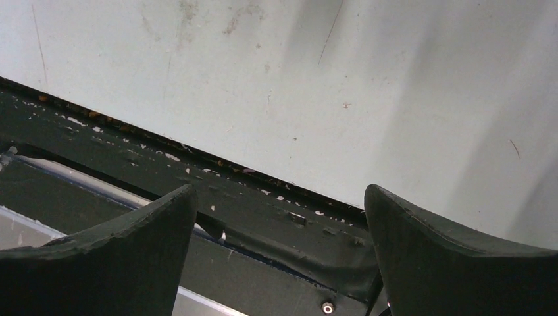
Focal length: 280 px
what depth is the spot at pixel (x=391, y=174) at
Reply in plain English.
Looks like 213 millimetres.
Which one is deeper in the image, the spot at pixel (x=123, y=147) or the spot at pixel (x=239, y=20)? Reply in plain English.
The spot at pixel (x=123, y=147) lies farther out.
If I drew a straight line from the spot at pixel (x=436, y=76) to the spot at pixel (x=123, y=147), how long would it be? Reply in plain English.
It's about 261 millimetres.
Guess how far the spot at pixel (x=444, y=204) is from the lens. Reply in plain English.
209 millimetres or so.
